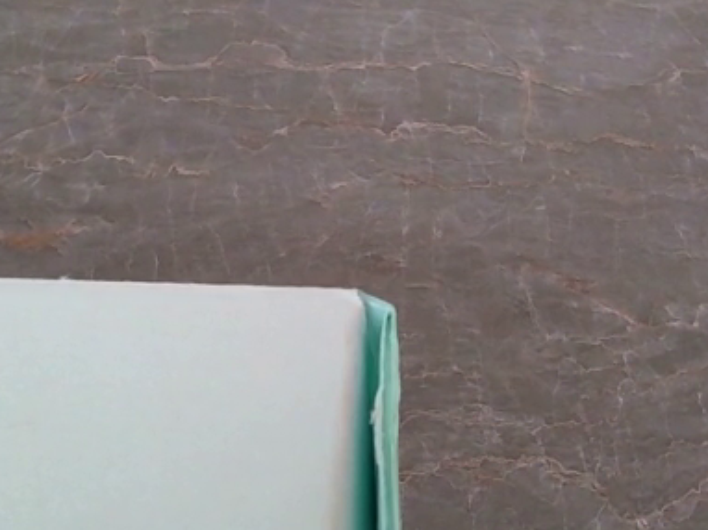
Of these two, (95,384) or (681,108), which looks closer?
(95,384)

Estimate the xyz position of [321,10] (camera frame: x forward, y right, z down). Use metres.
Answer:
(0.358, -0.015, -0.121)

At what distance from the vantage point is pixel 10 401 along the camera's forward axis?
0.219 ft

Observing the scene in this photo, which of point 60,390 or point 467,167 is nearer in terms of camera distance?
point 60,390

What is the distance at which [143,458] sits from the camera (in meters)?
0.062

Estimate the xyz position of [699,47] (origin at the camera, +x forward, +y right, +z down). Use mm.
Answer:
(339, 161, -101)

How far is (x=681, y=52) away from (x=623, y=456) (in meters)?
0.203

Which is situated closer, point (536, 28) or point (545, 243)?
point (545, 243)

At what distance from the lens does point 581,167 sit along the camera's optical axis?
0.982ft

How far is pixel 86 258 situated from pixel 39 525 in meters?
0.234

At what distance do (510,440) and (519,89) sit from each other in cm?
16.5

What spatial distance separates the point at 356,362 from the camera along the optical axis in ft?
0.230

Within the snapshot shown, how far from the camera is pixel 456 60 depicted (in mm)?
336

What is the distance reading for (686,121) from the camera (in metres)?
0.313

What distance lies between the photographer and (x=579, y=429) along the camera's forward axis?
0.236m

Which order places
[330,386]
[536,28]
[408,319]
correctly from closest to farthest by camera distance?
[330,386], [408,319], [536,28]

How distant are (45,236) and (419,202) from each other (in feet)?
0.480

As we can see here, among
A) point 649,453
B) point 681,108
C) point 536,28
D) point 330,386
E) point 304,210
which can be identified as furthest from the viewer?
point 536,28

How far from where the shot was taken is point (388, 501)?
66 millimetres

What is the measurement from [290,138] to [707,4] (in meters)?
0.216

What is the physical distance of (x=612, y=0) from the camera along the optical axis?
1.176 feet

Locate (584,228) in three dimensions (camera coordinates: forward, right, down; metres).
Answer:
(0.282, 0.090, -0.014)

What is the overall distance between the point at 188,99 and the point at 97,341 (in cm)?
27.0
